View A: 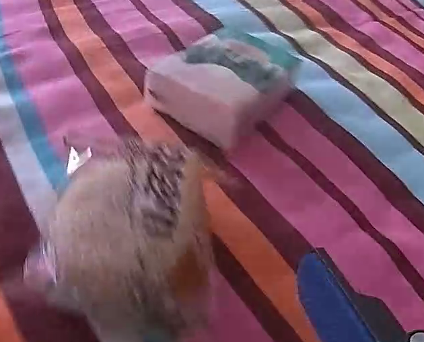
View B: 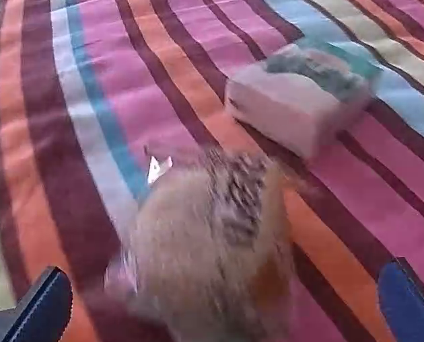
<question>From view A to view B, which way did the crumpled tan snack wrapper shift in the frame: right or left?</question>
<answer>right</answer>
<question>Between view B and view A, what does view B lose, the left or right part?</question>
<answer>right</answer>
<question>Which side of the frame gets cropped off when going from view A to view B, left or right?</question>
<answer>right</answer>
